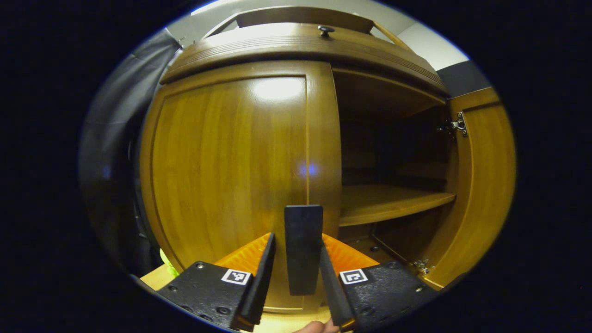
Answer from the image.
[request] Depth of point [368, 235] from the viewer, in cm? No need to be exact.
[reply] Approximately 49 cm.
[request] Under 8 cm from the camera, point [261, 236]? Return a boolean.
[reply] False
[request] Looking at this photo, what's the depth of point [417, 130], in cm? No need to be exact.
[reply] Approximately 26 cm.
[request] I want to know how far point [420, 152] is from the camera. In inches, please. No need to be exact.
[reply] Approximately 10 in.
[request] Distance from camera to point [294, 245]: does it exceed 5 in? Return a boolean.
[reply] False
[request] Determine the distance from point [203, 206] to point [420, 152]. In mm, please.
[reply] Approximately 433 mm.
